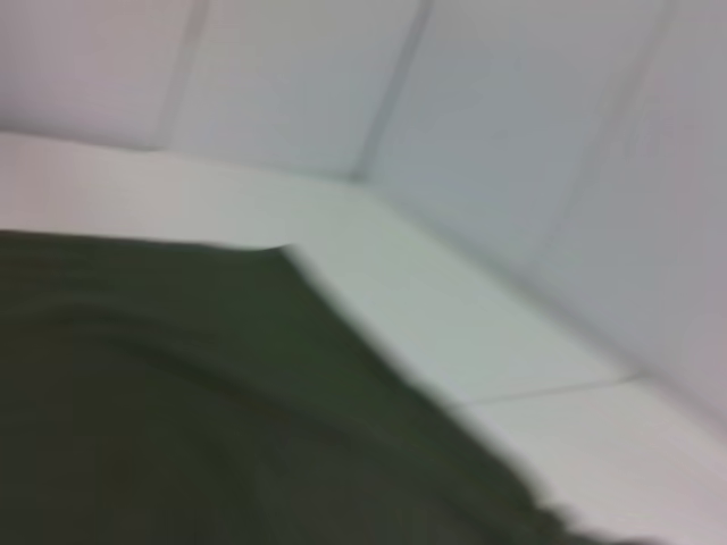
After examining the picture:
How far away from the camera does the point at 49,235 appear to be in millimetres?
601

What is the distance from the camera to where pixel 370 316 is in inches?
27.20

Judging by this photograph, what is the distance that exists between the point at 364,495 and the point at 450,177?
72.0 centimetres

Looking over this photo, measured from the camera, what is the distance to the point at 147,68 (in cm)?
87.8

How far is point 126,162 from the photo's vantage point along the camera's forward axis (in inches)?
33.31

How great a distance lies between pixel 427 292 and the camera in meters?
0.814

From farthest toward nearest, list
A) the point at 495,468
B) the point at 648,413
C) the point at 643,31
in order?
the point at 643,31 > the point at 648,413 > the point at 495,468

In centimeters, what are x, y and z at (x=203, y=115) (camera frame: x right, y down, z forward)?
(-20.8, -22.2, 95.3)

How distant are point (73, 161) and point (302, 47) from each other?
0.369 meters

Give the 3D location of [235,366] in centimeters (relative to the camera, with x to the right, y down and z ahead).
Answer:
(-9.0, 6.7, 51.7)

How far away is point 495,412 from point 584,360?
0.242m

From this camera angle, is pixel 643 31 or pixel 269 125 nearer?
pixel 643 31

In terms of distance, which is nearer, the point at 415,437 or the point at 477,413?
the point at 415,437

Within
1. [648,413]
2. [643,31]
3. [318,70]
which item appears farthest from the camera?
[318,70]

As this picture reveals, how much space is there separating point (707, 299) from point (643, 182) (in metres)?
0.161

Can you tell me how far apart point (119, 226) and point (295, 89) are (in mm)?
432

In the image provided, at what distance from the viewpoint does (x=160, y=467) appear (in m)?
0.396

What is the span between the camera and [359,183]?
1159 mm

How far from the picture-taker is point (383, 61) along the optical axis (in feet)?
3.539

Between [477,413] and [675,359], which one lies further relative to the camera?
[675,359]

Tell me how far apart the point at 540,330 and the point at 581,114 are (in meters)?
0.303

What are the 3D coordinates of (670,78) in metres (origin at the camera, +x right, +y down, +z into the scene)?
(0.376, -0.237, 0.834)

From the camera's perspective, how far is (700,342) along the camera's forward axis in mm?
811
